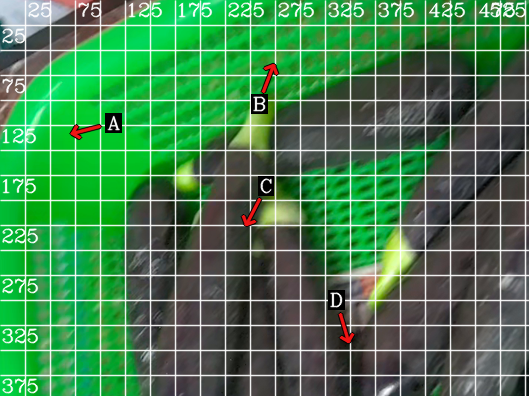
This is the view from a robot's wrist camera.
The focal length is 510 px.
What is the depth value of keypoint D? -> 24.8 cm
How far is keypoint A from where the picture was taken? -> 28.2 cm
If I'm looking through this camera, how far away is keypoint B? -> 26.1 cm
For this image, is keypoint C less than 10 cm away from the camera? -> no
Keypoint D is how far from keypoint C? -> 7.5 cm
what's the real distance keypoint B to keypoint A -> 11.4 cm
